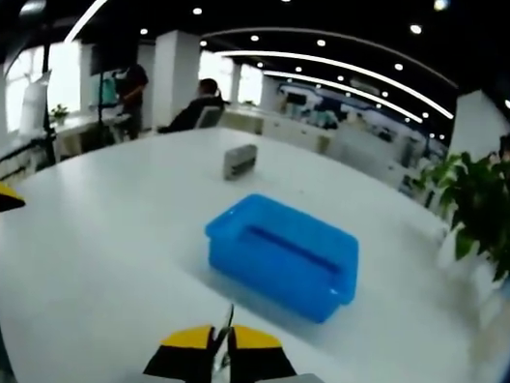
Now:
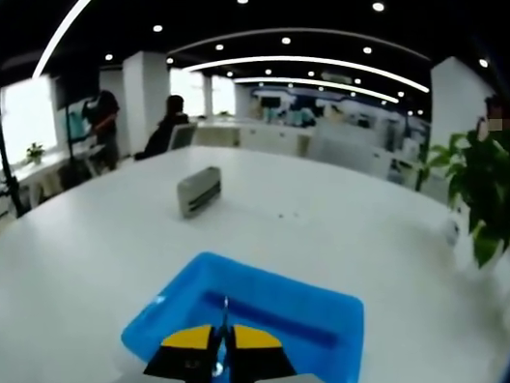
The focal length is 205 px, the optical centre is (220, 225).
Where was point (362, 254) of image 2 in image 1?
[360, 229]
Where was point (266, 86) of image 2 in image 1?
[294, 83]
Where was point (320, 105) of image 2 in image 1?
[344, 111]
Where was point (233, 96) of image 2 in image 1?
[260, 87]
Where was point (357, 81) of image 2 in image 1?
[385, 94]
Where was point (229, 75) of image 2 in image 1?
[259, 66]
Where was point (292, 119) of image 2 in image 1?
[315, 119]
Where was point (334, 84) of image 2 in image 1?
[362, 93]
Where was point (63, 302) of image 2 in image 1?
[123, 224]
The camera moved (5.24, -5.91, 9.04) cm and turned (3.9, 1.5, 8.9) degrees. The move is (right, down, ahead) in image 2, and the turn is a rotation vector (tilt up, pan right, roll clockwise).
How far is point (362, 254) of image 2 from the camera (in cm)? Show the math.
In image 1: (360, 229)
Lens distortion: too large to triangulate
Estimated depth ≈ 27.1 cm
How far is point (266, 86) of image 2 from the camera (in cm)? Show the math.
In image 1: (294, 83)
Lens distortion: too large to triangulate
Estimated depth ≈ 452.1 cm
